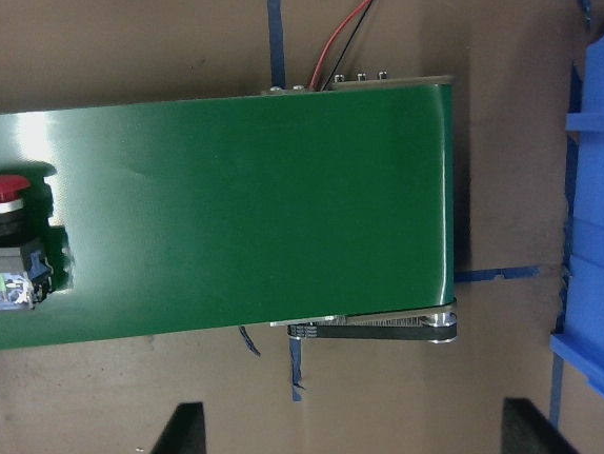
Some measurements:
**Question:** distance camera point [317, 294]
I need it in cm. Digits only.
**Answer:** 33.4

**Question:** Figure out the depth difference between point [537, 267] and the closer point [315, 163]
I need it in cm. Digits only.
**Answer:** 9.9

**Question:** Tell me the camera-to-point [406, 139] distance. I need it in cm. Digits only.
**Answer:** 32.0

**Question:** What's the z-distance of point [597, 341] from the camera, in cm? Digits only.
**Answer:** 37.7

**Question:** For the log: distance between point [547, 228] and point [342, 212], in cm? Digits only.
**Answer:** 20.1

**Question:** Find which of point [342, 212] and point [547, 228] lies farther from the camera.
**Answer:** point [547, 228]

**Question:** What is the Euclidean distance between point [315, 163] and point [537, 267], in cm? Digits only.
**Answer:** 23.1

